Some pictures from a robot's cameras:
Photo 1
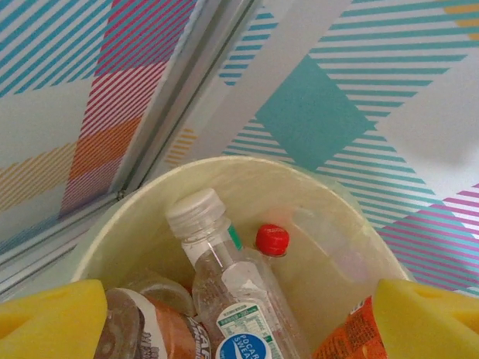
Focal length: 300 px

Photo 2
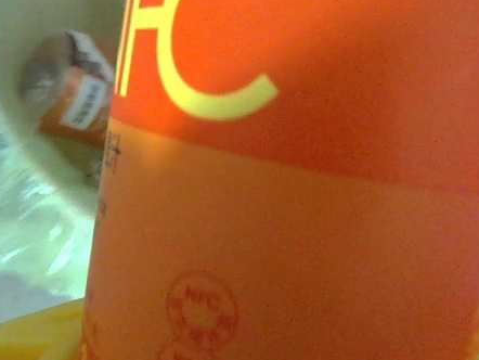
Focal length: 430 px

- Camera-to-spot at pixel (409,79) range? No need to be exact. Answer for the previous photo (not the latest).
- About 238mm.
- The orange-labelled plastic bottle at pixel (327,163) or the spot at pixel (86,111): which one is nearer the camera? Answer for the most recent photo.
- It looks like the orange-labelled plastic bottle at pixel (327,163) is nearer.
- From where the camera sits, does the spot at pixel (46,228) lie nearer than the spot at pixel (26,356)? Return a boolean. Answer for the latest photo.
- False
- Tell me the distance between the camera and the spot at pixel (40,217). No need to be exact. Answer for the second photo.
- Roughly 157mm.
